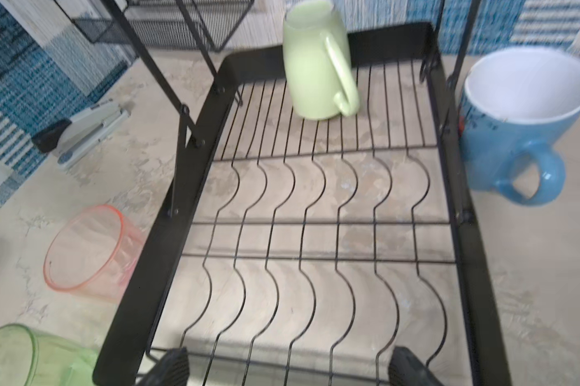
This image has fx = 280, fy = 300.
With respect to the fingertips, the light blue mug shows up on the right side of the frame.
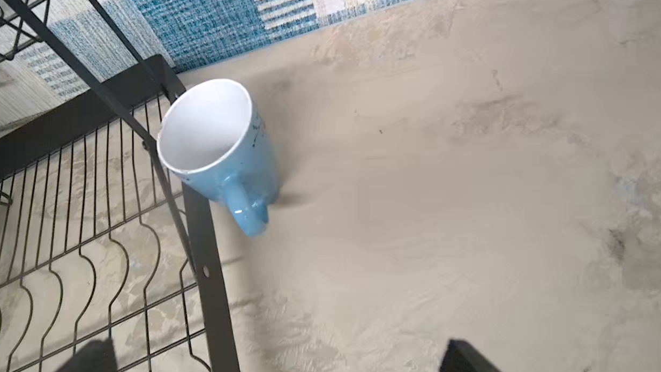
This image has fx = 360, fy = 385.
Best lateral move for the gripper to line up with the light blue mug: left.
